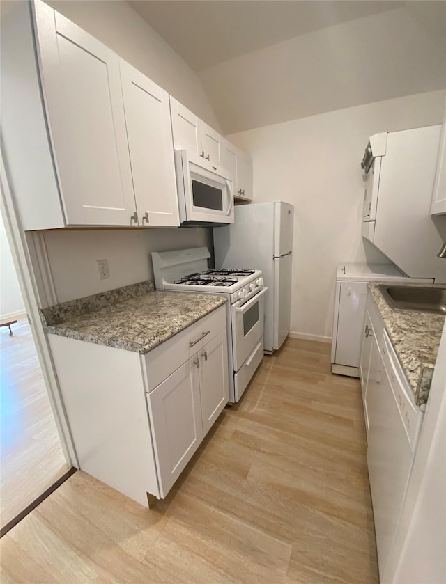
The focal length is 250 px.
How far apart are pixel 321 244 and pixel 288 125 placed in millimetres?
1325

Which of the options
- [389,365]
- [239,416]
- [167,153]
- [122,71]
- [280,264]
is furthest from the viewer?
[280,264]

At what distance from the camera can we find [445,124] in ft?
5.04

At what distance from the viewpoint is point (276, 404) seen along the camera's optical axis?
1953 millimetres

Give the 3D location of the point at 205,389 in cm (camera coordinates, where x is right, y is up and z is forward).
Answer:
(-10, -60, 150)

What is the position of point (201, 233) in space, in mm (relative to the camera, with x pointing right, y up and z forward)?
(-235, 626, 2631)

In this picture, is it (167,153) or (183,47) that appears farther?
(183,47)

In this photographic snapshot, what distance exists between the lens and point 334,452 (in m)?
1.55

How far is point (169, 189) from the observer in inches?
60.7

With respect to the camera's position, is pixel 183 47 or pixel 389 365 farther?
pixel 183 47

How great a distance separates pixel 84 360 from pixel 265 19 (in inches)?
100

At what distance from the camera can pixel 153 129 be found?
1.40 m

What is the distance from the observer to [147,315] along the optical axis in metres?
1.33

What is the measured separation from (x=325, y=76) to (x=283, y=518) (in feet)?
10.5

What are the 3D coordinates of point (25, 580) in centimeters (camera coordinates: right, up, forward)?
(-82, -120, 102)

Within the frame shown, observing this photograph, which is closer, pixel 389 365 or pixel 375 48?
pixel 389 365

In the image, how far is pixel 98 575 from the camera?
1.03 metres

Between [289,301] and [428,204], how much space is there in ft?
5.16

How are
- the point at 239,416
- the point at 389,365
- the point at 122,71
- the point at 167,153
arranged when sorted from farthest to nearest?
1. the point at 239,416
2. the point at 167,153
3. the point at 122,71
4. the point at 389,365

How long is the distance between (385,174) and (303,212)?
39.2 inches

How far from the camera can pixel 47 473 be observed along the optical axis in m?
1.47

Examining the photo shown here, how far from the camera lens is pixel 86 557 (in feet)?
3.56

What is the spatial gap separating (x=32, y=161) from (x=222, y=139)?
1642 millimetres
